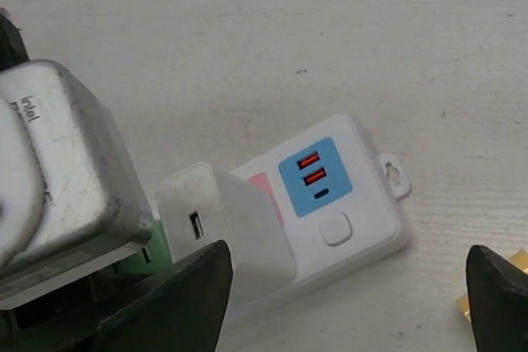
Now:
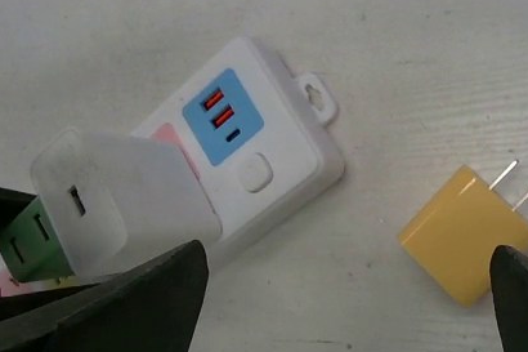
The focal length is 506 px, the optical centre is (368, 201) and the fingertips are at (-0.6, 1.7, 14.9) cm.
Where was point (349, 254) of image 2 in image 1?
[402, 314]
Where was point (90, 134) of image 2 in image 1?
[217, 171]
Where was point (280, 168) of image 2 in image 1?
[359, 228]
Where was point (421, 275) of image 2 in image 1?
[467, 341]
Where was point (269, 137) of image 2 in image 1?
[355, 200]
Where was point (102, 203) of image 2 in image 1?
[220, 231]
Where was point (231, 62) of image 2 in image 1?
[331, 132]
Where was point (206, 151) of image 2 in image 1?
[294, 203]
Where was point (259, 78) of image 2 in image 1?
[354, 149]
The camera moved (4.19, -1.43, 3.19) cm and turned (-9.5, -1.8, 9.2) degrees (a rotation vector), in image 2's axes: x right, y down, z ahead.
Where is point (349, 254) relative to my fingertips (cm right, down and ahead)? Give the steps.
Same point in image 1: (402, 314)
Lens distortion: small
With the camera's turn undone = (402, 314) rotated by (9.5, 1.8, -9.2) degrees = (428, 221)
Disparity in x = 428 - 349 = 79 px
Pixels from centre = 428 - 368 = 60 px
Depth = (focal length * move right - pixels from centre * move ahead) / disparity = (506 * 4.19 - 60 * 3.19) / 79 = (2120.14 - 191.4) / 79 = 1928.74 / 79 = 24.4 cm
Right of the camera = (x - centre x) * depth / focal length = (349 - 368) * 24.4 / 506 = -0.9 cm
Down from the camera = (y - centre y) * depth / focal length = (254 - 201) * 24.4 / 506 = 2.6 cm
Offset = (right, down, depth) - fingertips = (-0.9, 2.6, 24.4) - (-0.6, 1.7, 14.9) = (-0.3, 0.9, 9.5) cm
Between the fingers? no
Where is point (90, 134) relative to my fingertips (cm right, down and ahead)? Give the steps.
Same point in image 1: (217, 171)
Lens distortion: small
With the camera's turn undone = (217, 171) rotated by (9.5, 1.8, -9.2) degrees = (222, 110)
Disparity in x = 222 - 90 = 132 px
Pixels from centre = 222 - 368 = -146 px
Depth = (focal length * move right - pixels from centre * move ahead) / disparity = (506 * 4.19 - (-146) * 3.19) / 132 = (2120.14 - (-465.74)) / 132 = 2585.88 / 132 = 19.6 cm
Right of the camera = (x - centre x) * depth / focal length = (90 - 368) * 19.6 / 506 = -10.8 cm
Down from the camera = (y - centre y) * depth / focal length = (134 - 201) * 19.6 / 506 = -2.6 cm
Offset = (right, down, depth) - fingertips = (-10.8, -2.6, 19.6) - (-0.6, 1.7, 14.9) = (-10.2, -4.3, 4.7) cm
Between the fingers? no
